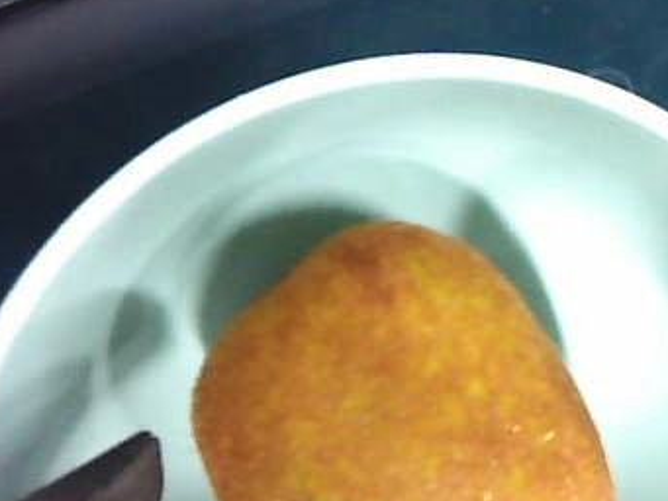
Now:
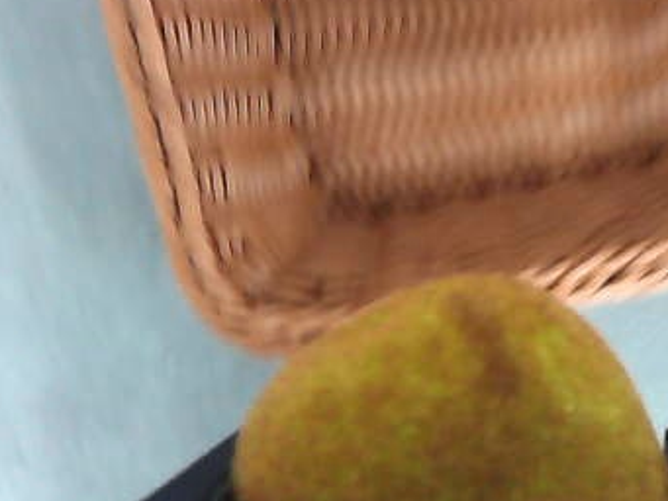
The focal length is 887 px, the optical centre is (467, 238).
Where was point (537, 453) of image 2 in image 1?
moved
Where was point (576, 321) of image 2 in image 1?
moved
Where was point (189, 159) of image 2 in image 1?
out of view
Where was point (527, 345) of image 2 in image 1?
moved
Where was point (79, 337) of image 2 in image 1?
out of view
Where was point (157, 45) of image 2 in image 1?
out of view
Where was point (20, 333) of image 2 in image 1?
out of view
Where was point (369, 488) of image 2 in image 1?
moved
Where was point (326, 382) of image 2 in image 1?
moved
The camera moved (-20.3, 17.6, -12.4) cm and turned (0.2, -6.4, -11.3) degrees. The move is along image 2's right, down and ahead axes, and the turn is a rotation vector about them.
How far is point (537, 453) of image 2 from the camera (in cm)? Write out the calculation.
In image 1: it moved, so can't triangulate
Depth by eye ≈ 10.1 cm
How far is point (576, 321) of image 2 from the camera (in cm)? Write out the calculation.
In image 1: it moved, so can't triangulate
Depth by eye ≈ 11.7 cm
